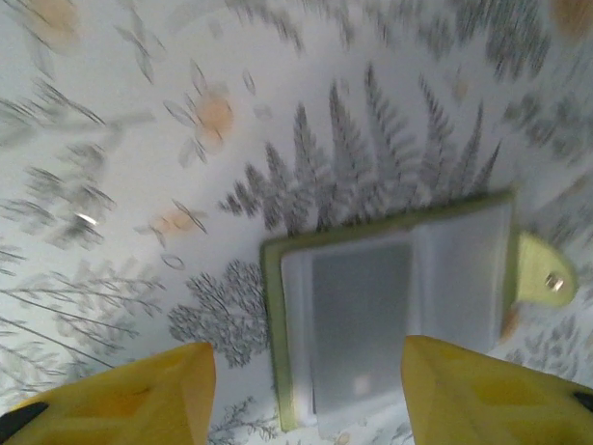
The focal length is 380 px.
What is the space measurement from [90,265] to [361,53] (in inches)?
5.48

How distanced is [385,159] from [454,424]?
0.441 feet

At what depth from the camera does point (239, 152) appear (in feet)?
0.496

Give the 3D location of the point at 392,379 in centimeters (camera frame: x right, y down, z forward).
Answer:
(5.2, 8.5, 20.3)

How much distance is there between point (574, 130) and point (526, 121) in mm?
46

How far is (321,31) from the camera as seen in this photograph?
15.2 cm

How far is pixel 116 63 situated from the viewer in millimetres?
127

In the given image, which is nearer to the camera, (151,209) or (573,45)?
(151,209)

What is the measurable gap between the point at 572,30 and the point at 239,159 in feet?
0.677

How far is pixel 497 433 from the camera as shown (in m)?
0.054

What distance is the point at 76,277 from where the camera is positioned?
0.139 metres

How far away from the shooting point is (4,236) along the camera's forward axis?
12.7cm

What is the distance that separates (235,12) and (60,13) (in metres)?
0.057

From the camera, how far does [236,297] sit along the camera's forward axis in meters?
0.167

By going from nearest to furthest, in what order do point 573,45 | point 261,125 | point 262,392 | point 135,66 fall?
1. point 135,66
2. point 261,125
3. point 262,392
4. point 573,45

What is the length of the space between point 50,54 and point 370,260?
151 millimetres

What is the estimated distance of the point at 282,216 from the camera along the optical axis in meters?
0.166

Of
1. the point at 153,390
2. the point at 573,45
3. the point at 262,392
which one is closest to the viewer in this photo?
the point at 153,390

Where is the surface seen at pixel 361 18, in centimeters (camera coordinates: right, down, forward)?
(2.7, -8.6, 15.7)

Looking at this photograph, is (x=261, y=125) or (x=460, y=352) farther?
(x=261, y=125)

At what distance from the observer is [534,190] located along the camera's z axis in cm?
23.0

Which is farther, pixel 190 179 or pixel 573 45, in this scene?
pixel 573 45

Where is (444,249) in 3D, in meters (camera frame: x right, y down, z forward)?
(0.078, 0.014, 0.197)
